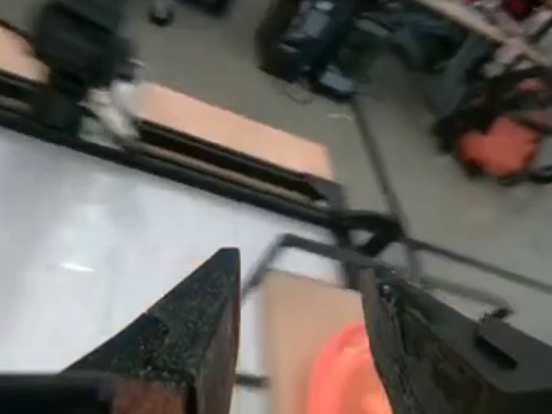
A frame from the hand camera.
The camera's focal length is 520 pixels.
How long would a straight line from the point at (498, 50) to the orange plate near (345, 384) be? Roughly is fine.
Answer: about 340 cm
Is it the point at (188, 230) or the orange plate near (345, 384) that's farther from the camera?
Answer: the point at (188, 230)
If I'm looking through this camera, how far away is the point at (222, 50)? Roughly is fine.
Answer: about 265 cm
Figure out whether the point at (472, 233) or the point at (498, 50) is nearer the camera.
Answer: the point at (472, 233)
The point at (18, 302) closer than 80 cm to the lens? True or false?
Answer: true
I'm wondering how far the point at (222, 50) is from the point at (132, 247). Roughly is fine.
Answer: about 234 cm
